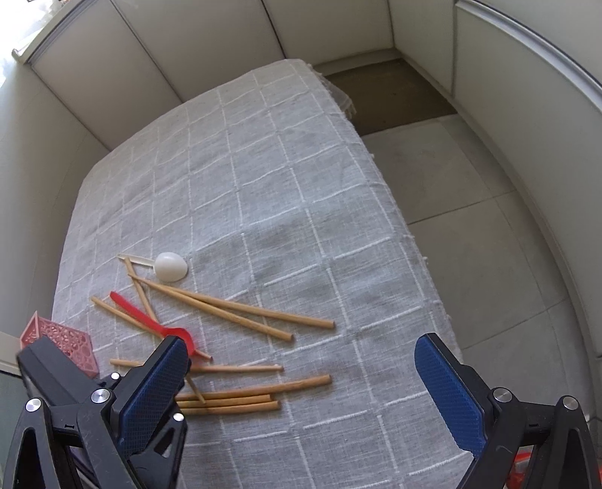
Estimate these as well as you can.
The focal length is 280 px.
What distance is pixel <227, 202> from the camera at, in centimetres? 32.9 centimetres
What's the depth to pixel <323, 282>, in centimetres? 25.3 centimetres
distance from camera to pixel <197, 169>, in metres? 0.375 metres
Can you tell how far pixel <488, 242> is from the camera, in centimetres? 52.3 centimetres
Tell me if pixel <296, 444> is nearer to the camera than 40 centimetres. yes
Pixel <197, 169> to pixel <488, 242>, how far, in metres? 0.590 metres
